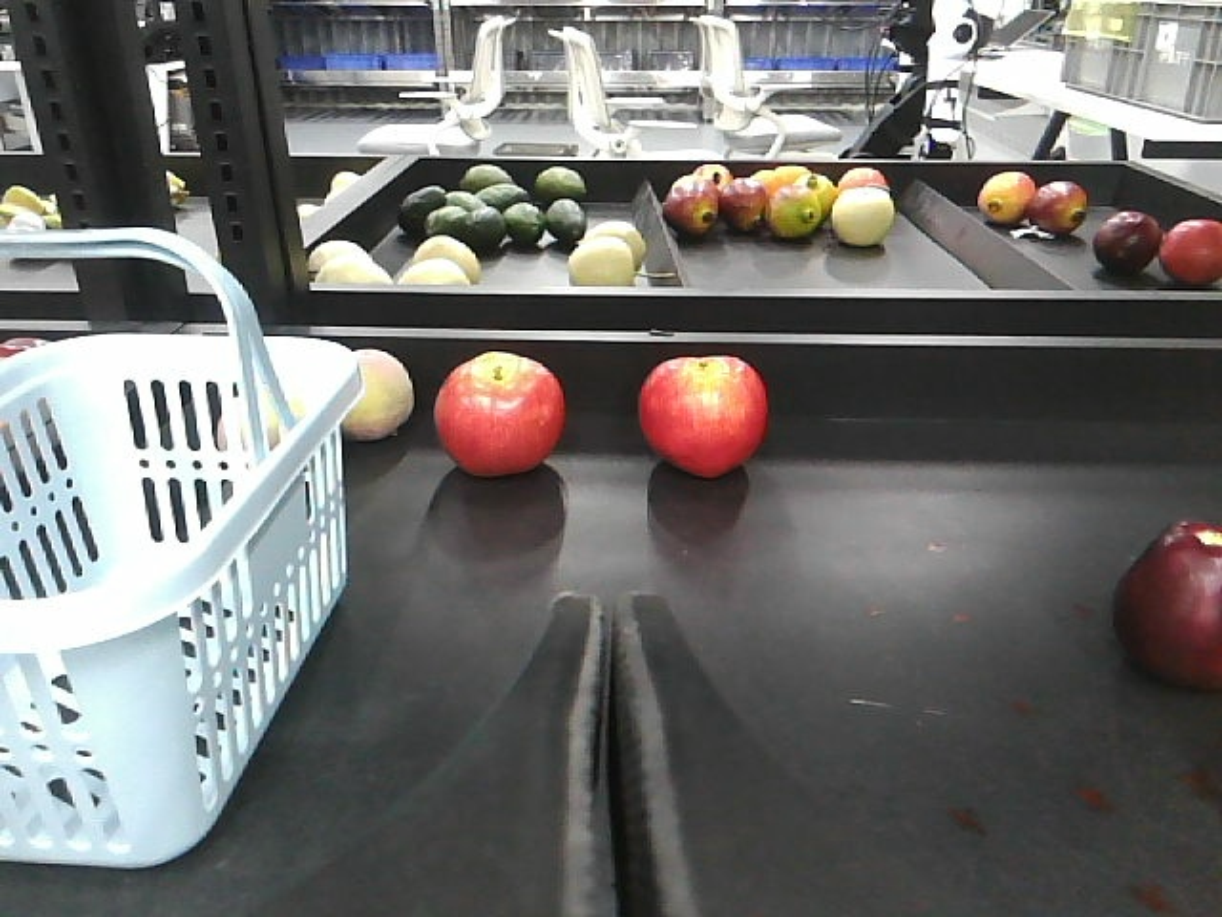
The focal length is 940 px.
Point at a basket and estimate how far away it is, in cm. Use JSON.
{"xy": [151, 610], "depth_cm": 33.3}
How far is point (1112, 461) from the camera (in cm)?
76.0
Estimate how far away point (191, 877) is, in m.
0.403
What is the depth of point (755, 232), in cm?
142.7
